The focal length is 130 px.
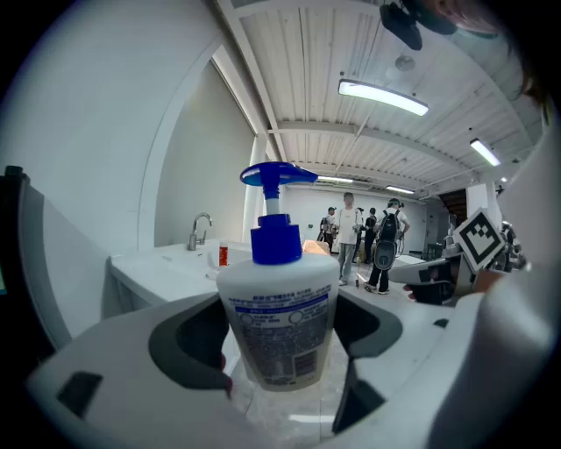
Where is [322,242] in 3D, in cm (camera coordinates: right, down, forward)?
(103.4, 43.7, 316.9)

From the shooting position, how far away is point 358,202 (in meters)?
4.599

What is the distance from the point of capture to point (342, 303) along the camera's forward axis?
79mm

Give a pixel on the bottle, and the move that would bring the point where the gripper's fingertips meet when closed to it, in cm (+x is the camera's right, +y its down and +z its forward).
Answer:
(278,315), offset (-0.9, -0.4, -4.6)

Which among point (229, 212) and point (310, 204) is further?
point (310, 204)

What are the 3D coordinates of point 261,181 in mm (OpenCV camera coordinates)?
(-13, -29, 86)

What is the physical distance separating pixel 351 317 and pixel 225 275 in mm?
85

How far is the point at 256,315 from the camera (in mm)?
65

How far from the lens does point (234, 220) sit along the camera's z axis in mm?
1769

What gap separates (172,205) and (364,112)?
2792 mm

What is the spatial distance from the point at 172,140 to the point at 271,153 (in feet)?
7.809

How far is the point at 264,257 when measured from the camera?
0.262 feet

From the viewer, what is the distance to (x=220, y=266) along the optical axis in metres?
0.875

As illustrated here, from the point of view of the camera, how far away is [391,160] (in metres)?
2.640

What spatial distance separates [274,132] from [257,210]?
1.511 meters

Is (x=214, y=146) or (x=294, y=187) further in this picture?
(x=294, y=187)

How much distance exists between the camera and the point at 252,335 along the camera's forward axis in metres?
0.068

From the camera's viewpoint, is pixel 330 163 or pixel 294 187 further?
pixel 294 187
